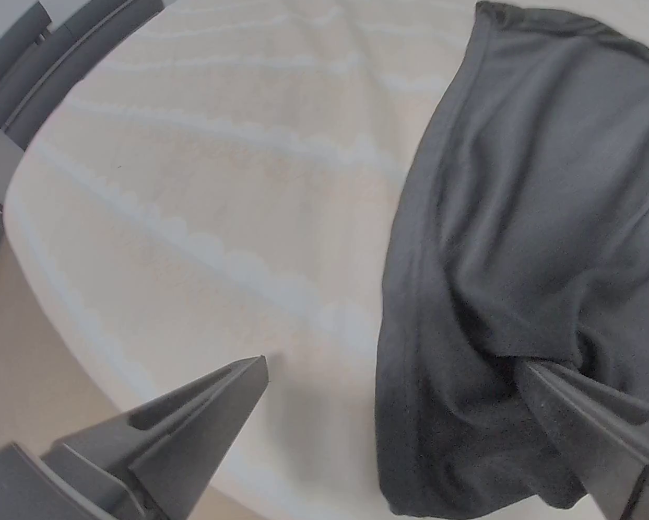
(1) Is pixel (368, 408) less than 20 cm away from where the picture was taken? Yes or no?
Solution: yes
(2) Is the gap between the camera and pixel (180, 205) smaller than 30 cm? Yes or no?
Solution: yes
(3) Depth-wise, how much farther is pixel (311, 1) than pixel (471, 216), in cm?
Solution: 12.2
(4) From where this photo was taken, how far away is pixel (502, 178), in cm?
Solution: 10.4
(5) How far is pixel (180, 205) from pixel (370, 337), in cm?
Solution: 13.4
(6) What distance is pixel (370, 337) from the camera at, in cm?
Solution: 10.7
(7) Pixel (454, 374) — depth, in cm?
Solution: 8.8
